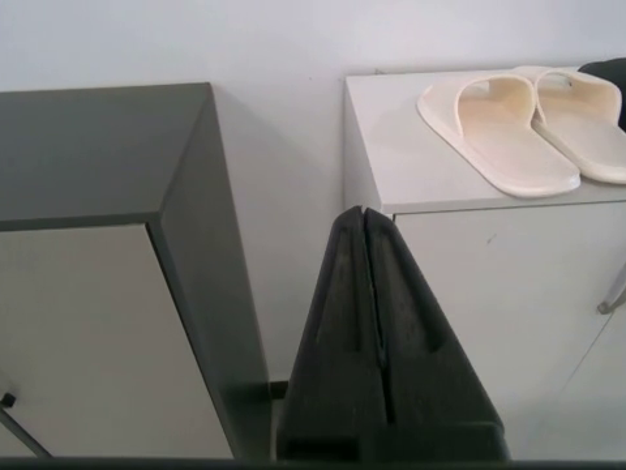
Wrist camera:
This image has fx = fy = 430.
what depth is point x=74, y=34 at 478 millimetres.
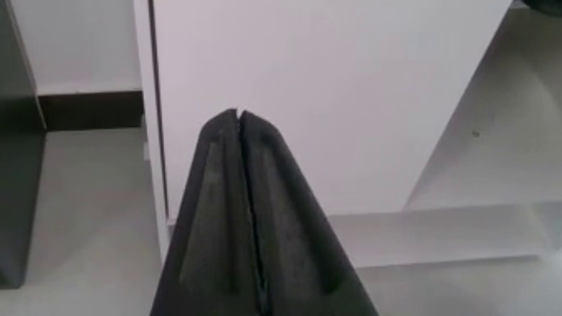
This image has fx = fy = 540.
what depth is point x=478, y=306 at 681 millimetres.
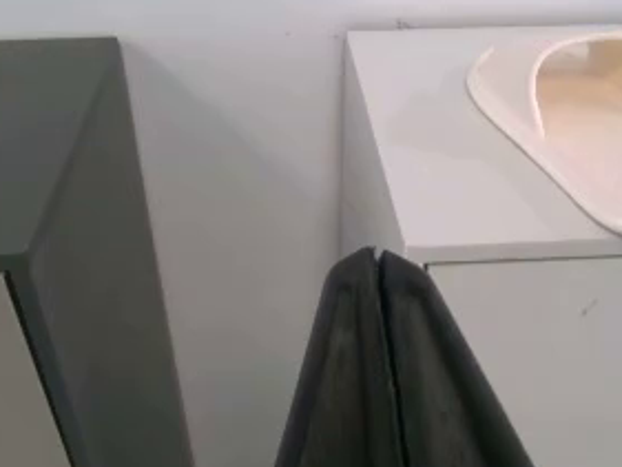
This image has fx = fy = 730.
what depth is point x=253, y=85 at 554 millimetres.
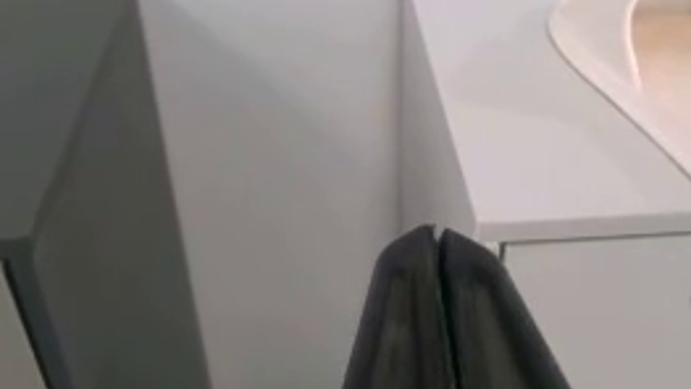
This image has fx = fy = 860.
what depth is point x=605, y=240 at 333 millimetres.
